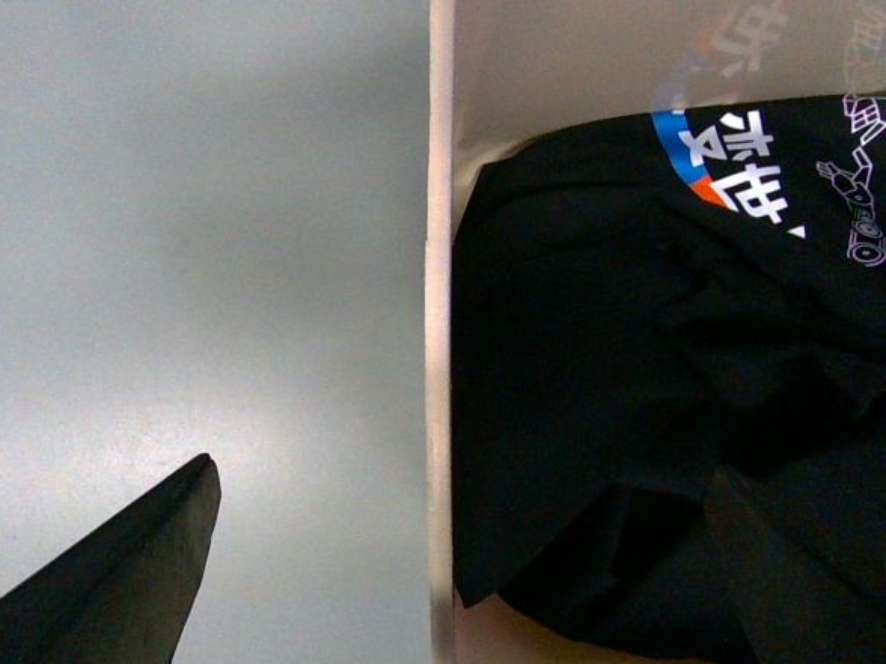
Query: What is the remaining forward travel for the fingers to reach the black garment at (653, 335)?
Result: about 15.8 cm
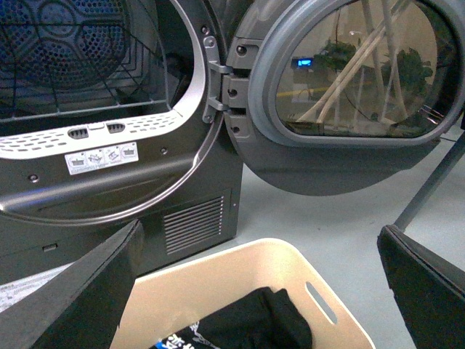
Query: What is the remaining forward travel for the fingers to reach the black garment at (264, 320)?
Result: about 19.6 cm
